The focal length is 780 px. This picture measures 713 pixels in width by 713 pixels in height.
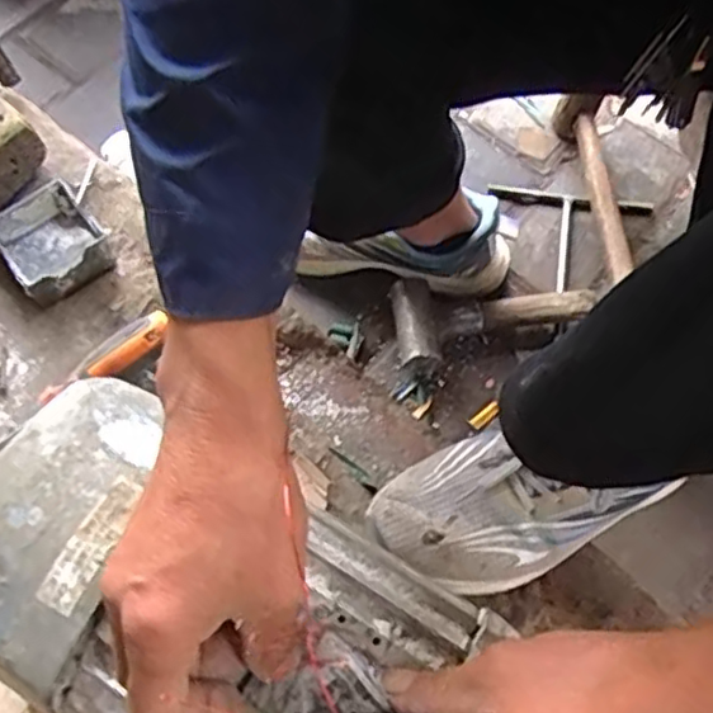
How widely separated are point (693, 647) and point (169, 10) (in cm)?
30.8

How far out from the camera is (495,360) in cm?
79.9

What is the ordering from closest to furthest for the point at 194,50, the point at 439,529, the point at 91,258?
the point at 194,50 < the point at 439,529 < the point at 91,258

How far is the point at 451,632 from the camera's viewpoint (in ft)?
1.325

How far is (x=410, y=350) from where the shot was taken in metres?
0.770

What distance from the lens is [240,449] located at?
298 mm

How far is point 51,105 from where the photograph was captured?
0.938 metres

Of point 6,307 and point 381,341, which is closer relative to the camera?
point 6,307

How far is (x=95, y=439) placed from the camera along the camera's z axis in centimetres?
40.5

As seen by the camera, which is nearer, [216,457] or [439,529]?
[216,457]

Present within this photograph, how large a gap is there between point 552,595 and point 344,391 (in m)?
0.214

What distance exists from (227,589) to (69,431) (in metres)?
0.156

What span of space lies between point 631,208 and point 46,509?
694mm

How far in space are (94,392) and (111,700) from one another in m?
0.157

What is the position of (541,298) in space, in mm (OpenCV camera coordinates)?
(187, -59, 791)

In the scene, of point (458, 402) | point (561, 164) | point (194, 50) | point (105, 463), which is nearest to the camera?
point (194, 50)

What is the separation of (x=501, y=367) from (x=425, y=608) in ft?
1.380

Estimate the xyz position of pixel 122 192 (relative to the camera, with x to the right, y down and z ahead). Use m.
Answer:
(-0.200, -0.140, 0.667)

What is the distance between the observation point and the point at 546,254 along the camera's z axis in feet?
2.756

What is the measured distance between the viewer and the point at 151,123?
28.9cm

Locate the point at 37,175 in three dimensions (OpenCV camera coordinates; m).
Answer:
(-0.269, -0.153, 0.659)

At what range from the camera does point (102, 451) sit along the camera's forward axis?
1.319ft

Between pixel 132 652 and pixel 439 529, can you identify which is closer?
pixel 132 652
